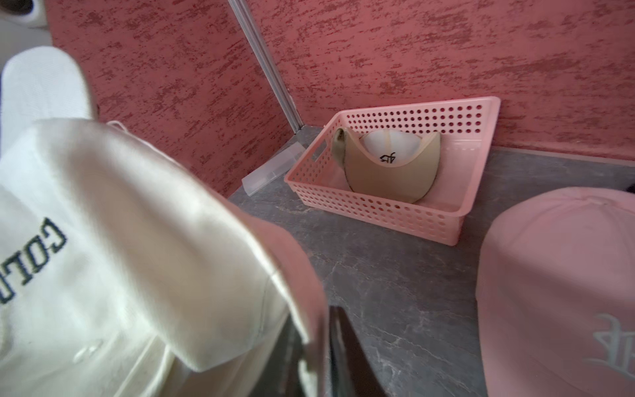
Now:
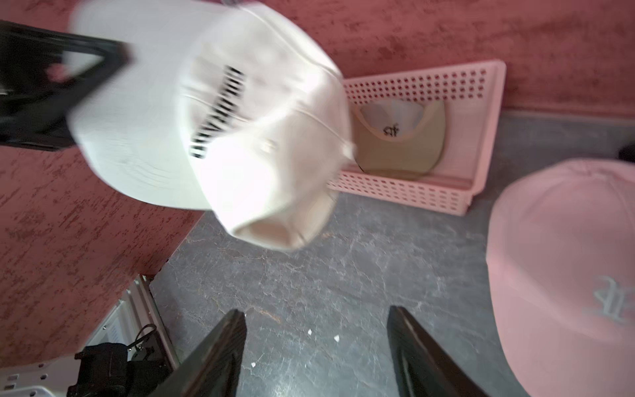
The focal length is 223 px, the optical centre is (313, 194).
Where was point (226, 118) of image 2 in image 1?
moved
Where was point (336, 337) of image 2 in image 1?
hidden
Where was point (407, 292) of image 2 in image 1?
[385, 325]
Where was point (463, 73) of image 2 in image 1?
[460, 108]
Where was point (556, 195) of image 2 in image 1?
[546, 219]
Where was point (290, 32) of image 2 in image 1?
moved
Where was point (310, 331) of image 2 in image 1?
hidden
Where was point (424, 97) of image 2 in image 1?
[422, 130]
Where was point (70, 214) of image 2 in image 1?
hidden
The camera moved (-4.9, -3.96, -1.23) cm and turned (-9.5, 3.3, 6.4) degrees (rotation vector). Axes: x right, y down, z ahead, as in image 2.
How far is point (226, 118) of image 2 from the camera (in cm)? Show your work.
Match in image 1: it moved, so can't triangulate
Depth ≈ 17.4 cm
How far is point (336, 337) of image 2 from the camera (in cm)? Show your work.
Match in image 1: hidden, so can't triangulate
Depth ≈ 35.1 cm
